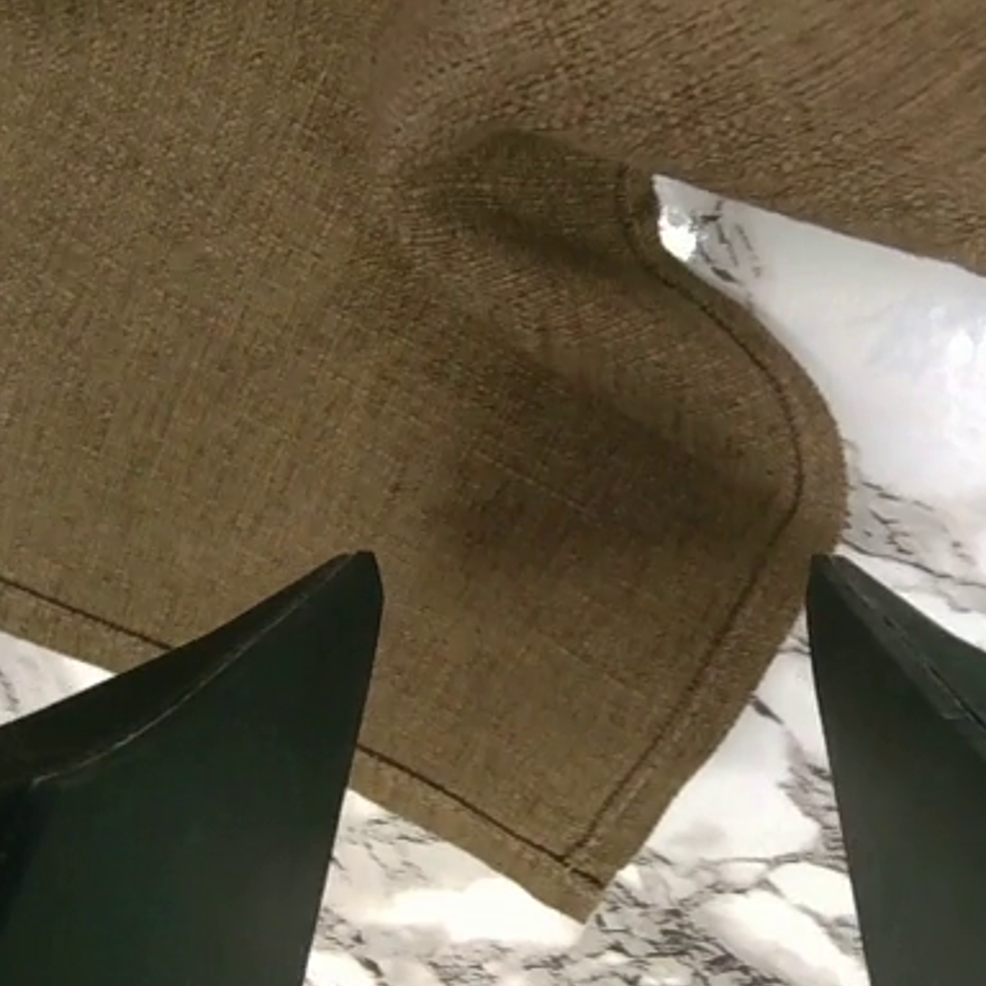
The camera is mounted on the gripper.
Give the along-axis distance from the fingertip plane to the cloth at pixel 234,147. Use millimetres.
That'd be 62mm.

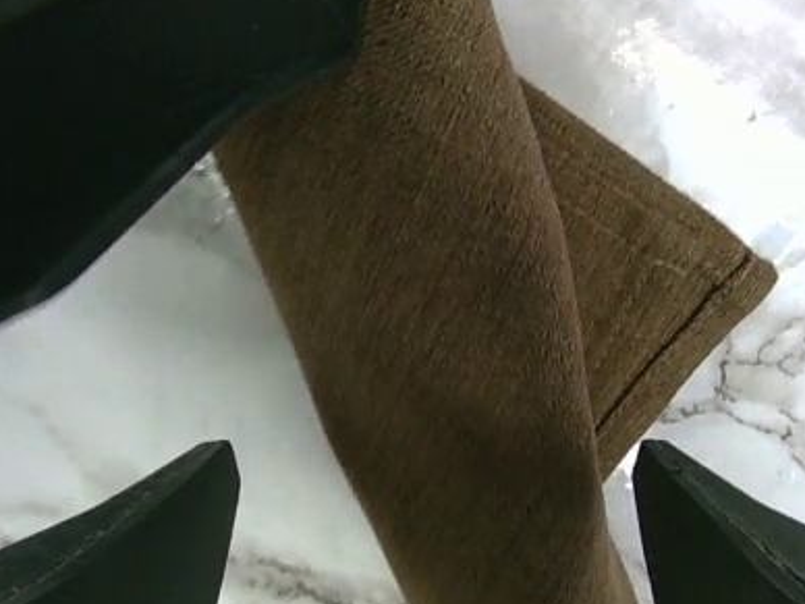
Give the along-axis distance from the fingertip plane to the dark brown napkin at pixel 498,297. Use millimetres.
That'd be 14mm.

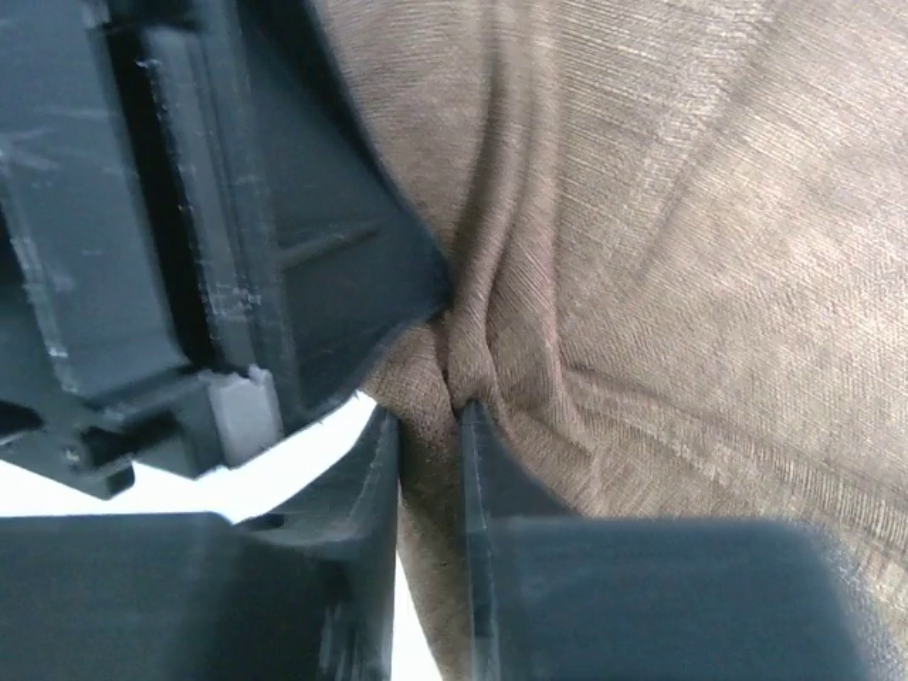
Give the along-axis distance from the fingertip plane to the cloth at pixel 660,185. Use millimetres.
That'd be 32mm.

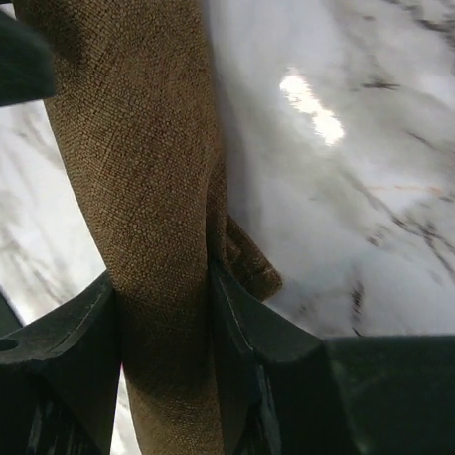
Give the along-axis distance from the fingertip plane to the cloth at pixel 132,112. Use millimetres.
That'd be 5mm.

